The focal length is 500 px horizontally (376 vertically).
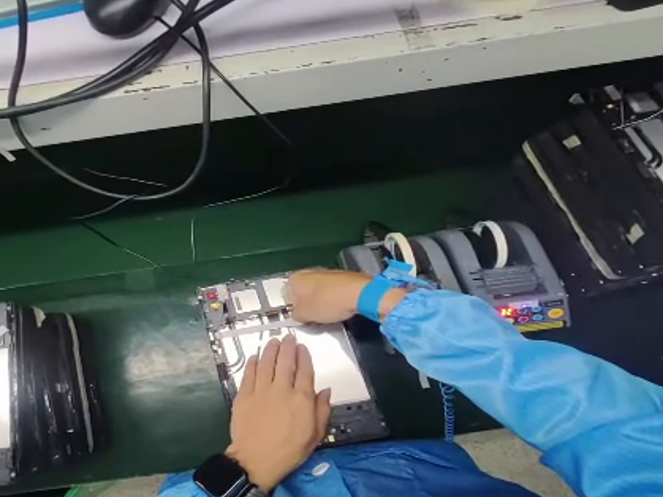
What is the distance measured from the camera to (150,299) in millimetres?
705

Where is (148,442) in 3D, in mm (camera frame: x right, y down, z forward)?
(-256, 363, 635)

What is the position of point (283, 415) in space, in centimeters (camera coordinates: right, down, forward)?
(-4.3, 20.0, 42.6)

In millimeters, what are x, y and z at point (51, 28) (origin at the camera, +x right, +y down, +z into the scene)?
(-203, -208, 352)

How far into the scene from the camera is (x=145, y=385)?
2.155ft

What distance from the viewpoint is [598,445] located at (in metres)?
0.34

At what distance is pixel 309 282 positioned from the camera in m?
0.45

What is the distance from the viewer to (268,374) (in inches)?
18.39

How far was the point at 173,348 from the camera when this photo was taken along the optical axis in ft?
2.25

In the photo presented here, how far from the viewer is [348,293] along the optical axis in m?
0.44

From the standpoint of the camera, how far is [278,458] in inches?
15.73

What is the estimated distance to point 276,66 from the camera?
0.35m

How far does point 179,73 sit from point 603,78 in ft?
1.50
